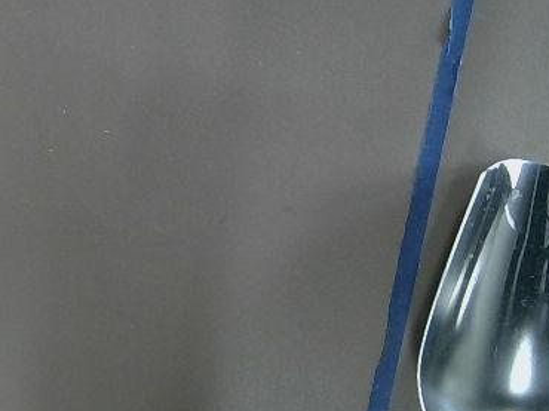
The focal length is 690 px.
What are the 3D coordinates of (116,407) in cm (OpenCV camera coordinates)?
(-7.9, 10.1, 33.8)

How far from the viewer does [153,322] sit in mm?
337

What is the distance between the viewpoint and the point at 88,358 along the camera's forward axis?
13.25 inches

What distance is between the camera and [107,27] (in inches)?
13.09

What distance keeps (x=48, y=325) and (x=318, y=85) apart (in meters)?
0.179

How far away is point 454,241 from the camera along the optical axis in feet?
1.083

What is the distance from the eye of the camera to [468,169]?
33.7 cm

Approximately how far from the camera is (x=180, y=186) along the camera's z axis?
1.100ft

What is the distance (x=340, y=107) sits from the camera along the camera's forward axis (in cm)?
33.6

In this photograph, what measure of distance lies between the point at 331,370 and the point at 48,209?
16.1 centimetres

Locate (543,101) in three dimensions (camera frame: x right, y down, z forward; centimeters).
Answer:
(12.7, -4.9, 33.7)

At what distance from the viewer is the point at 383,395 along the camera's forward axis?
34.0 centimetres

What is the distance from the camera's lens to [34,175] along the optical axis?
13.13 inches

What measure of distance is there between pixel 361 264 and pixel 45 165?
163mm

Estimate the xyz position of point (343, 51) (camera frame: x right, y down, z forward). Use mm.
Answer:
(33, -74, 335)

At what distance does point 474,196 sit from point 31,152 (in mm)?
212

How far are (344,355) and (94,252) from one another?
0.133m

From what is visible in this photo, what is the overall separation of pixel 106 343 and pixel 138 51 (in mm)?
146
